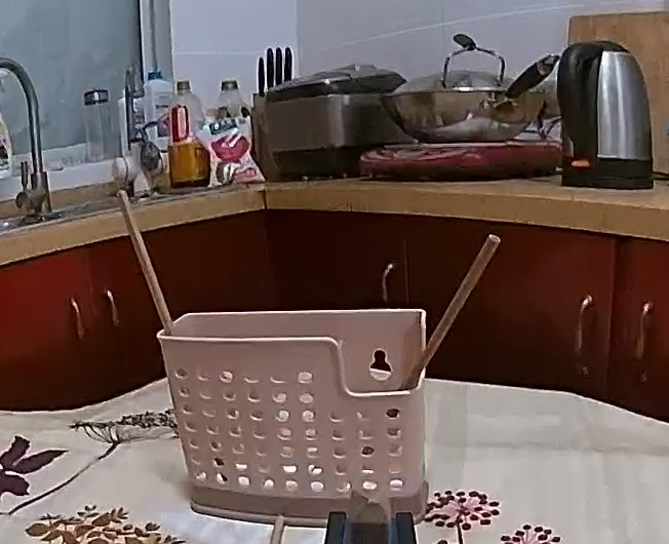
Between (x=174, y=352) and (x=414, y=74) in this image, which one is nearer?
(x=174, y=352)

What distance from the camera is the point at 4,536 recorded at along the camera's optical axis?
1.434ft

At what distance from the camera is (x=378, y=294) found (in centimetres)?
106.3

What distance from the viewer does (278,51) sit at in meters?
1.56

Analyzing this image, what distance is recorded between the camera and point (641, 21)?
1128mm

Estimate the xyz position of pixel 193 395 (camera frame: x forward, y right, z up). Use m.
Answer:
(0.446, -0.103, -0.087)

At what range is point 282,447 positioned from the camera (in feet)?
1.43

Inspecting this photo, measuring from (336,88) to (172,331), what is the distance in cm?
93.8

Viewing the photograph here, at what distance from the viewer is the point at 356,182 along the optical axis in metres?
1.18

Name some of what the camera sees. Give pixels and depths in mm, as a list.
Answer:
- pink perforated utensil holder (294, 429): 429 mm

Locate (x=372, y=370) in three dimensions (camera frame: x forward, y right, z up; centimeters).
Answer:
(47.0, 2.9, -7.3)

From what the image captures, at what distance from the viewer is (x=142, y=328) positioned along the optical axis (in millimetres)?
1091

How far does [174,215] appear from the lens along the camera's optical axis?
1.12m

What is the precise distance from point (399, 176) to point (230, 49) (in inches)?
36.56

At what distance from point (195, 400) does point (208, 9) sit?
1587 millimetres

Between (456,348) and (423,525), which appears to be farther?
(456,348)

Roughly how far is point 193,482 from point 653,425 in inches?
18.07

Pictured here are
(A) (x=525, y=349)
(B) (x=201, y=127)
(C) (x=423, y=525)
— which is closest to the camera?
(C) (x=423, y=525)
